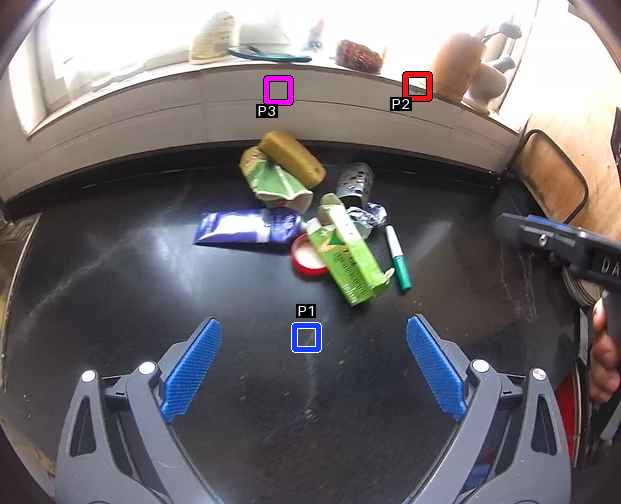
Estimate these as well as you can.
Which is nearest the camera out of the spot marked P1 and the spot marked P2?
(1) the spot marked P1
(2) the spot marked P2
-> (1) the spot marked P1
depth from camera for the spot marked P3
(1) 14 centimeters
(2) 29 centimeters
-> (2) 29 centimeters
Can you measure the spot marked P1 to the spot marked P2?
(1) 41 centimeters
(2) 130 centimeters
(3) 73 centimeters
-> (1) 41 centimeters
